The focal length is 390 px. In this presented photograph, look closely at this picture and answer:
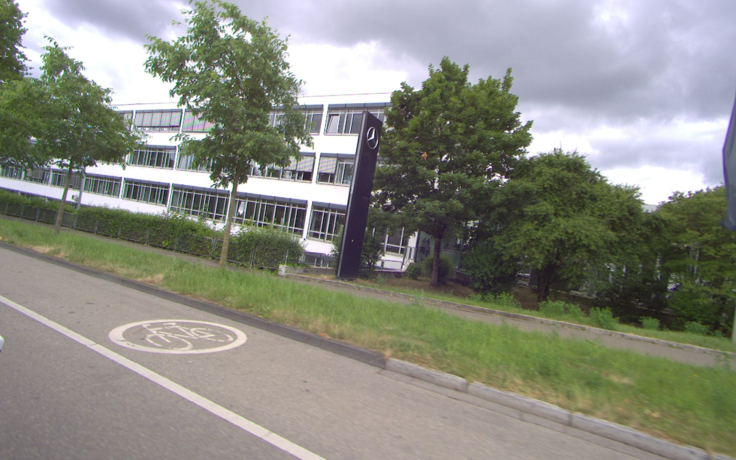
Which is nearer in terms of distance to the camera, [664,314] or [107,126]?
[107,126]

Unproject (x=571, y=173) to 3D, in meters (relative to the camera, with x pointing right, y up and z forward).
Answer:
(7.39, 1.98, 14.17)

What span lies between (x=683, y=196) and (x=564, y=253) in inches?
216

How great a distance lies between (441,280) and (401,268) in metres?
5.26

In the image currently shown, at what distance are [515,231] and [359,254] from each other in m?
5.88

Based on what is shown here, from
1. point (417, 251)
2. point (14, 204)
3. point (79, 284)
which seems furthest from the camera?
point (14, 204)

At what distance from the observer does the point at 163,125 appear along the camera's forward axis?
1632 inches

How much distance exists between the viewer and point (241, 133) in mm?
9000

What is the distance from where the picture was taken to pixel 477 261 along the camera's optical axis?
15.5 m

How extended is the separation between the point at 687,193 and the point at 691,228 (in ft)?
4.10

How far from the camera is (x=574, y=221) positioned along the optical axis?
13.0 m

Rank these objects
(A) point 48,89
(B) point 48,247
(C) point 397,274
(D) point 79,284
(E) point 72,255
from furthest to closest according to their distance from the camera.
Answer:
(C) point 397,274
(A) point 48,89
(B) point 48,247
(E) point 72,255
(D) point 79,284

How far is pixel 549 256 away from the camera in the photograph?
13173 mm

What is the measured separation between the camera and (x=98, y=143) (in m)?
13.6

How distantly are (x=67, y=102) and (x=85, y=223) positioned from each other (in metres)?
12.7

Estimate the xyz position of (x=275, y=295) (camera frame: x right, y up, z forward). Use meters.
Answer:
(-1.74, -1.18, 7.36)

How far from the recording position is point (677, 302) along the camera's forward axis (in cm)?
1405

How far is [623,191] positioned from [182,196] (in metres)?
36.8

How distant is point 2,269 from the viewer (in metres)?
7.99

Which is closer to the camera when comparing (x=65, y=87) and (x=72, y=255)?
(x=72, y=255)

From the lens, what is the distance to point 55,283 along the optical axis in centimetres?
724

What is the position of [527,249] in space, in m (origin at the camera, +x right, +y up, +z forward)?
(5.52, -0.67, 13.49)

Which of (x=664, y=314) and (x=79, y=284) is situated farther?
(x=664, y=314)
